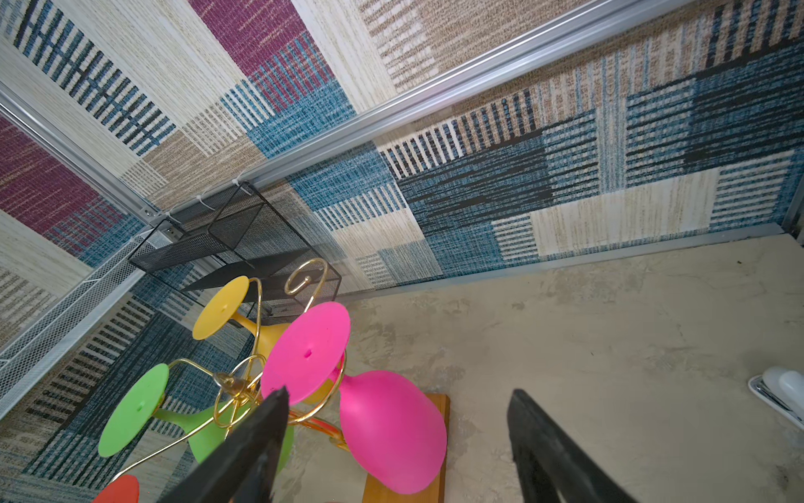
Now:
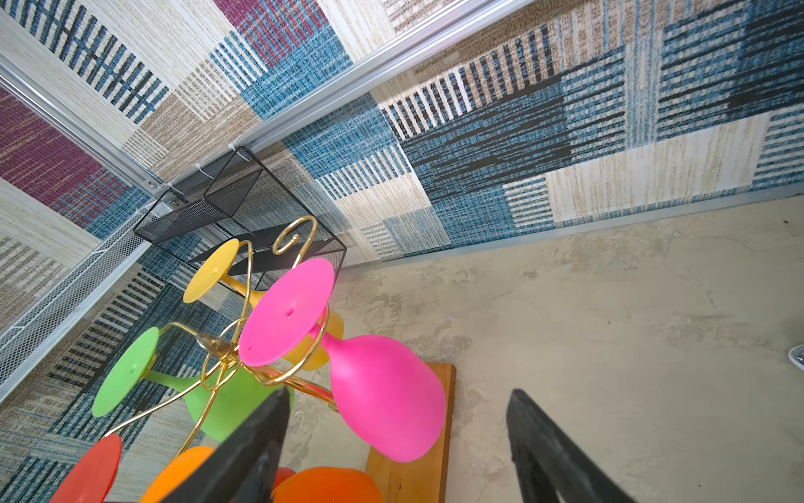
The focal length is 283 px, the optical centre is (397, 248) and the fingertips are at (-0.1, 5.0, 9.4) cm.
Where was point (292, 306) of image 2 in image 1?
[309, 347]
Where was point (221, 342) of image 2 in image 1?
[235, 380]
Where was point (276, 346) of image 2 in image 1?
[298, 388]
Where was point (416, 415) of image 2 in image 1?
[418, 447]
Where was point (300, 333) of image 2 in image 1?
[322, 375]
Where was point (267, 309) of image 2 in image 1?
[285, 350]
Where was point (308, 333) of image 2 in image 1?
[329, 375]
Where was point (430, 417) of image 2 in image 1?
[432, 448]
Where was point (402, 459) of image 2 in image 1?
[406, 491]
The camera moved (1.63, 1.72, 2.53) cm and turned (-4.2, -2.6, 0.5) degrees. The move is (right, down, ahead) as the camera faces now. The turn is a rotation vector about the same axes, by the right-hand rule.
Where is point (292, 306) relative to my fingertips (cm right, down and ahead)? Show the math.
Same point in image 1: (309, 347)
Lens distortion: small
With the camera's turn undone = (309, 347) rotated by (4.2, 2.6, -0.5) degrees = (325, 324)
Disparity in x = 325 − 292 = 33 px
Pixels from centre = 325 − 397 = -72 px
Depth = (focal length × move right − pixels from centre × move ahead) ÷ disparity = (283 × 1.63 − (-72) × 2.53) ÷ 33 = (461.29 − (-182.16)) ÷ 33 = 643.45 ÷ 33 = 19.5 cm
Right of the camera ≈ -7.3 cm
Down from the camera ≈ 3.7 cm
Offset = (right, down, depth) − fingertips = (-7.3, 3.7, 19.5) − (-0.1, 5.0, 9.4) = (-7.2, -1.3, 10.1) cm
Between the fingers? no
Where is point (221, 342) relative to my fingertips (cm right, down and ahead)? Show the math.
Same point in image 1: (235, 380)
Lens distortion: small
With the camera's turn undone = (235, 380) rotated by (4.2, 2.6, -0.5) degrees = (257, 354)
Disparity in x = 257 − 221 = 36 px
Pixels from centre = 257 − 397 = -140 px
Depth = (focal length × move right − pixels from centre × move ahead) ÷ disparity = (283 × 1.63 − (-140) × 2.53) ÷ 36 = (461.29 − (-354.2)) ÷ 36 = 815.49 ÷ 36 = 22.7 cm
Right of the camera ≈ -14.2 cm
Down from the camera ≈ 7.0 cm
Offset = (right, down, depth) − fingertips = (-14.2, 7.0, 22.7) − (-0.1, 5.0, 9.4) = (-14.1, 2.0, 13.3) cm
Between the fingers? no
